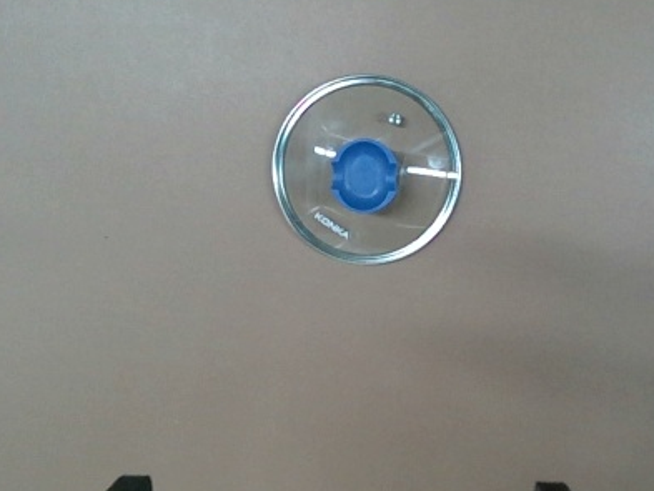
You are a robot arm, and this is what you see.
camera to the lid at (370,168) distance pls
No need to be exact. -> Somewhere near 54 centimetres.
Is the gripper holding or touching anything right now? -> No, nothing that can be seen.
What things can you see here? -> A clear lid with a blue knob, a plain brownish surface and two dark gripper tips.
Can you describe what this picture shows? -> A round clear lid with a metal rim and a blue knob lies on a plain brownish surface, with two dark gripper tips just visible at the bottom edge.
